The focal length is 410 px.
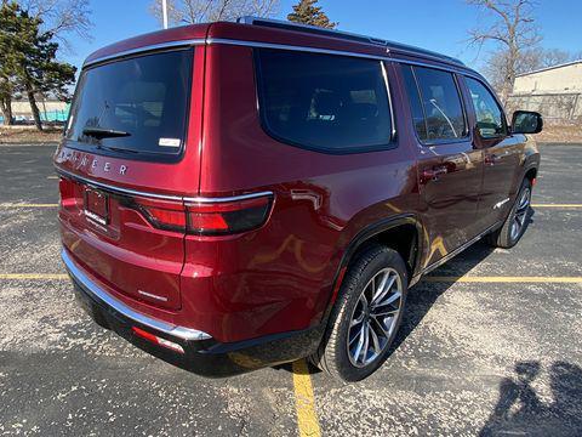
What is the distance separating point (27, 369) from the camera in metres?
2.53

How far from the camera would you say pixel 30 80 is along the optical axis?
23726 millimetres

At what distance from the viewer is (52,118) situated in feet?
206

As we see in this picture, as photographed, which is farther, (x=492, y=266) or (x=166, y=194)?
(x=492, y=266)

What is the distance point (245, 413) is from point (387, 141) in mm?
1771

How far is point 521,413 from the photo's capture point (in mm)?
2445

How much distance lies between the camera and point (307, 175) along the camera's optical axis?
6.23 ft

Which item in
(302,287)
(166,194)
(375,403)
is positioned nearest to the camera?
(166,194)

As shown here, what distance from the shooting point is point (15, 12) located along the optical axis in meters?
23.2

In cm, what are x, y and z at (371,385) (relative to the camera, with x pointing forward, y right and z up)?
(260, 49, -104)

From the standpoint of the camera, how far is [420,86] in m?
2.90

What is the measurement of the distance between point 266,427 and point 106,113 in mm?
1944

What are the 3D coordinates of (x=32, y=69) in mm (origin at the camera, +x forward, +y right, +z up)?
(23910, -16006, 9197)

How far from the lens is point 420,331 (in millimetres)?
3222

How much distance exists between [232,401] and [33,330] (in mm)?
1740

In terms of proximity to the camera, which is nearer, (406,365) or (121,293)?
(121,293)

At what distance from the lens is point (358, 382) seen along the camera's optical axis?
262 centimetres

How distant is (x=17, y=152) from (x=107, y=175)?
17.1 meters

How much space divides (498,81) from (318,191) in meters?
52.4

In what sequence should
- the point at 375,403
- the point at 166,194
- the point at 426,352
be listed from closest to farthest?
the point at 166,194, the point at 375,403, the point at 426,352

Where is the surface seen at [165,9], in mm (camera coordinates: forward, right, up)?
(15019, -4734, 7872)

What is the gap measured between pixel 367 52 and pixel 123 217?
67.0 inches

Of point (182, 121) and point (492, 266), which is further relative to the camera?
point (492, 266)
